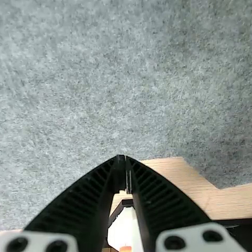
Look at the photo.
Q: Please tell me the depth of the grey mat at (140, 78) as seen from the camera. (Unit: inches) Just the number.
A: 9.4
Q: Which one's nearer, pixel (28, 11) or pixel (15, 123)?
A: pixel (28, 11)
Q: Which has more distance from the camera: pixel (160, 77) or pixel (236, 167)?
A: pixel (236, 167)
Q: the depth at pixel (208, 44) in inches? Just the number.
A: 8.5
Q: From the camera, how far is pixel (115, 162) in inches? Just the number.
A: 5.1
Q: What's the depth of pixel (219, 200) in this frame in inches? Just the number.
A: 12.5
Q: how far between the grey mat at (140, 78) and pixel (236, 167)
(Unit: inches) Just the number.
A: 6.4
